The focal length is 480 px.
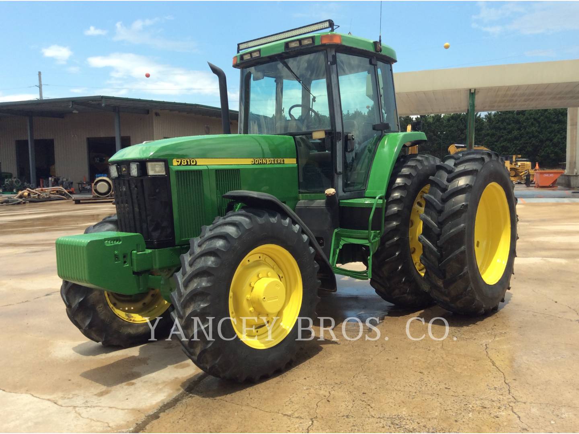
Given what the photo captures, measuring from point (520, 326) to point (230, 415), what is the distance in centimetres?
288

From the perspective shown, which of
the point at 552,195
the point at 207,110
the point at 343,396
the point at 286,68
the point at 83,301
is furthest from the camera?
the point at 207,110

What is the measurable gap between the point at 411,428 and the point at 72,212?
55.4 ft

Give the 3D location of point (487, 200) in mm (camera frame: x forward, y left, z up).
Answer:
(5062, -2095, 172)

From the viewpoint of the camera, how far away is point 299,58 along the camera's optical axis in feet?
15.0

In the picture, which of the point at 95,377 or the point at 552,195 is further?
the point at 552,195

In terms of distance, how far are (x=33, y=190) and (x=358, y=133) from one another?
22862mm

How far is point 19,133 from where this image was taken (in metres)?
30.4

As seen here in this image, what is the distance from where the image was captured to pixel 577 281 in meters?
5.95

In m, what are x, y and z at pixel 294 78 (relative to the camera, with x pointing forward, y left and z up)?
(4.59, -0.05, 1.33)

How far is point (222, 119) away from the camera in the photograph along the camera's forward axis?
4562 mm

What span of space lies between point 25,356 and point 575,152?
1109 inches

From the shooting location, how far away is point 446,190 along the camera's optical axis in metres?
4.40

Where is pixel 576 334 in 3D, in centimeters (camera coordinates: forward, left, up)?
(412, -247, -102)

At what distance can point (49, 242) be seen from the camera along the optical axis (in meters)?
10.3

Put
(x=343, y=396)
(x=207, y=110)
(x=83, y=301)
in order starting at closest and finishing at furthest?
(x=343, y=396) < (x=83, y=301) < (x=207, y=110)

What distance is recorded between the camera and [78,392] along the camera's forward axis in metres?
3.39

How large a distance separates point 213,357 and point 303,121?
95.6 inches

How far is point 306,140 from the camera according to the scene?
178 inches

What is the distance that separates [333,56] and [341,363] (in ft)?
8.88

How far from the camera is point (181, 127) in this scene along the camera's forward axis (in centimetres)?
2886

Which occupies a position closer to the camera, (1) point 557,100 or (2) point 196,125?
(1) point 557,100

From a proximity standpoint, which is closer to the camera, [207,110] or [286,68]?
[286,68]
